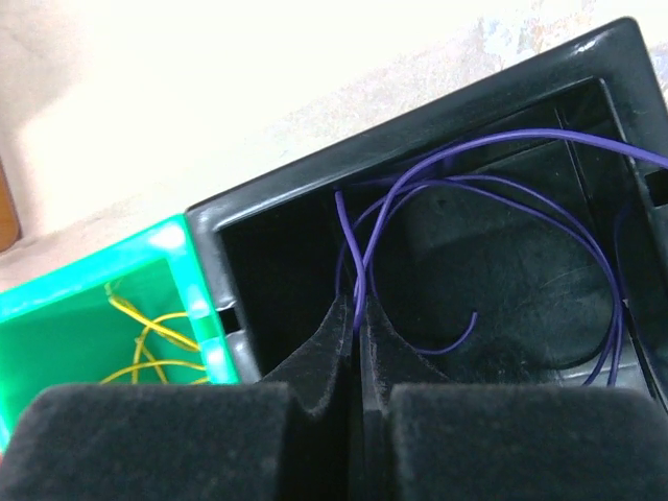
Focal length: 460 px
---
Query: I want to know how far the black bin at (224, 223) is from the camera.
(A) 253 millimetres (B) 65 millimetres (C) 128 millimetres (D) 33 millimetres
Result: C
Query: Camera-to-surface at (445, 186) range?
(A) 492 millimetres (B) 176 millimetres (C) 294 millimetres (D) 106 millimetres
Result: B
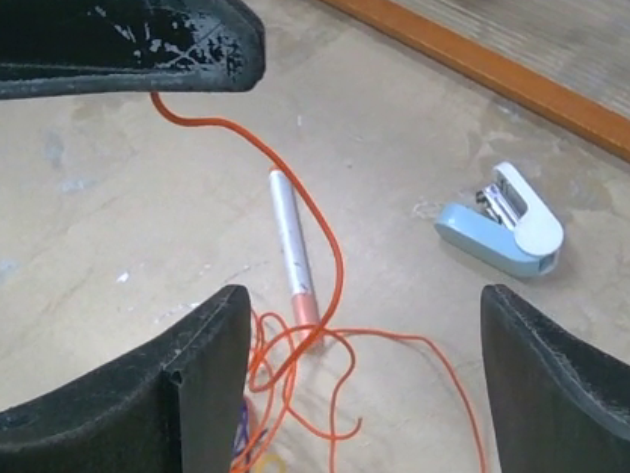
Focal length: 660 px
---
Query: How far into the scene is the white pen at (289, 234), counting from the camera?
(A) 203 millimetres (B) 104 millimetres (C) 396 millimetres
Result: C
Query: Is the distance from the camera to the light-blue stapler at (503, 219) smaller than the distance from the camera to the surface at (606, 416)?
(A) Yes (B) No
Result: B
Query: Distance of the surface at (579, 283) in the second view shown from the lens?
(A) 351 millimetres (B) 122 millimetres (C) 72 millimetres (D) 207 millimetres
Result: A
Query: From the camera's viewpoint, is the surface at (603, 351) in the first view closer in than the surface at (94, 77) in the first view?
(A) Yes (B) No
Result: A
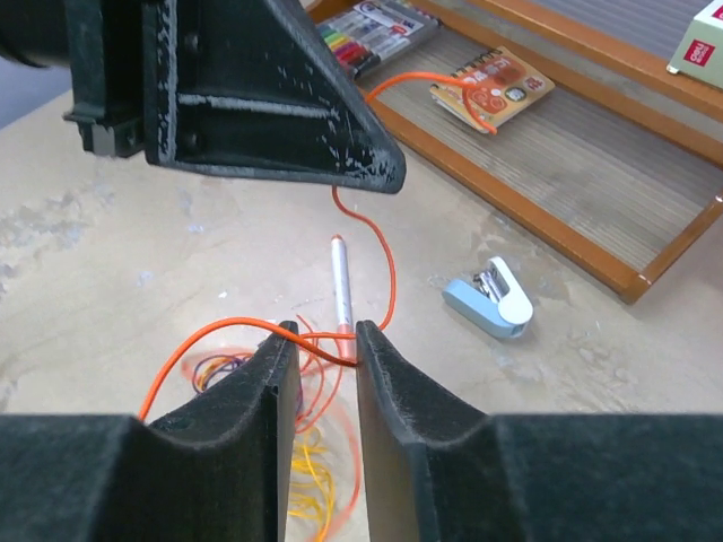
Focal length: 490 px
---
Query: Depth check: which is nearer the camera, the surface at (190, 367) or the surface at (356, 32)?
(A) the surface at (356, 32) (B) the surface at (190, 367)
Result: B
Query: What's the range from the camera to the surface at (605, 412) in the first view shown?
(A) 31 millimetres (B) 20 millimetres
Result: A
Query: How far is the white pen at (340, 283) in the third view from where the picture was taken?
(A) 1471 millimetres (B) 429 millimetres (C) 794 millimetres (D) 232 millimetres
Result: B
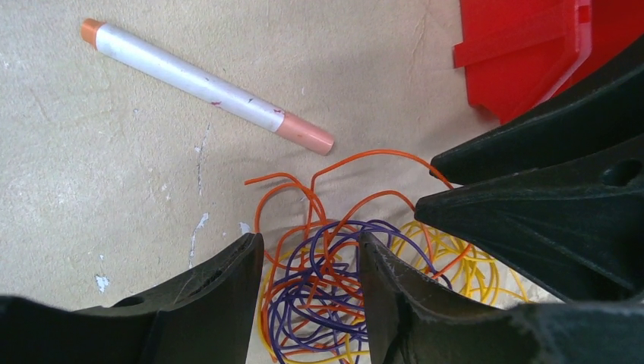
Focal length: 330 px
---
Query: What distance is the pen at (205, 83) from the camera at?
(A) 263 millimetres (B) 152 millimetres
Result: B
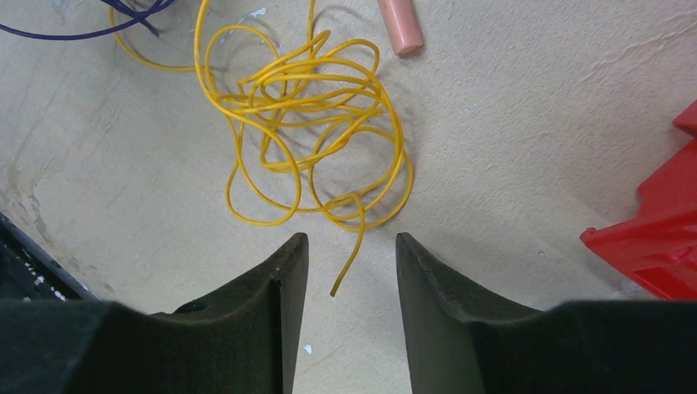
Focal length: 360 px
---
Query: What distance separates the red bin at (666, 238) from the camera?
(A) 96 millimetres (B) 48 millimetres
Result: A
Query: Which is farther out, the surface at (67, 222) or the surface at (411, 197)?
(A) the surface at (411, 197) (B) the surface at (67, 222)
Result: B
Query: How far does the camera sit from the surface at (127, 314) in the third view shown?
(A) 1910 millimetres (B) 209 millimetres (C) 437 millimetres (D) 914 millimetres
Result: C
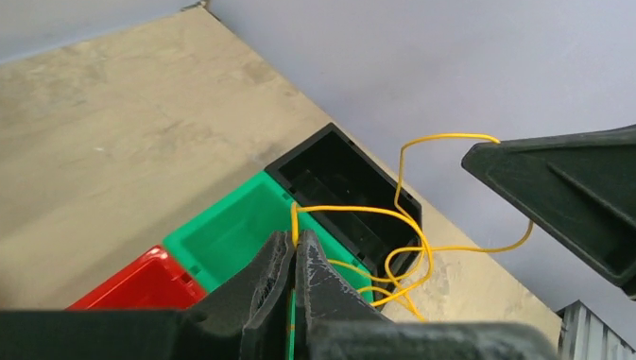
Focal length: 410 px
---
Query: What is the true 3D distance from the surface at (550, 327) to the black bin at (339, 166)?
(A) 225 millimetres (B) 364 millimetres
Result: B
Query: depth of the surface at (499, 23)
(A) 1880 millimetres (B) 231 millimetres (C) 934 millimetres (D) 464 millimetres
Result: D
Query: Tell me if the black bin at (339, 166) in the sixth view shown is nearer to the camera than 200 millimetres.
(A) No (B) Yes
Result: A
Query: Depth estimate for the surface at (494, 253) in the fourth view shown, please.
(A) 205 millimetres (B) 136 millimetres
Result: B
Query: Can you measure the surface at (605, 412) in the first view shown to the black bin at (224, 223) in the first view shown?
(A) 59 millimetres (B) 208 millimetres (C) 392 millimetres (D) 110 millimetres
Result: D
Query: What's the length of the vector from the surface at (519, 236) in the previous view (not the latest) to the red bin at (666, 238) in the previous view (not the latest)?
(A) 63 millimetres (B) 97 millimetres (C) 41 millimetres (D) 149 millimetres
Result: A
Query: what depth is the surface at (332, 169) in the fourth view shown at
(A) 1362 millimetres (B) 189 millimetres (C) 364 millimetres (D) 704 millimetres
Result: B
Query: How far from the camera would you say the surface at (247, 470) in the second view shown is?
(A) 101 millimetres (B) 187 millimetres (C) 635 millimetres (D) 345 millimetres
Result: D
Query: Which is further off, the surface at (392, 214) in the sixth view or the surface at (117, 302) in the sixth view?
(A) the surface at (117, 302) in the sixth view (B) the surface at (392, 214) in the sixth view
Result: B
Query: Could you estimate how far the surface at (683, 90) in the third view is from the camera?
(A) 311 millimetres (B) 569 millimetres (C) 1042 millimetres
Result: A
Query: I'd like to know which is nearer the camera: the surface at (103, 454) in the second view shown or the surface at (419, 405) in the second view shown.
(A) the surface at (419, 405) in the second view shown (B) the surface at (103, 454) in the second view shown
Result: B
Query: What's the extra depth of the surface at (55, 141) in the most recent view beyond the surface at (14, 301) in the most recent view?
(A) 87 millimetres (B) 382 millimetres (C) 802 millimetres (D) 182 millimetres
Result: A
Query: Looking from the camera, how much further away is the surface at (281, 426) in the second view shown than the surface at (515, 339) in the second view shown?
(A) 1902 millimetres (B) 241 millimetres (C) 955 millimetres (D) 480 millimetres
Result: B
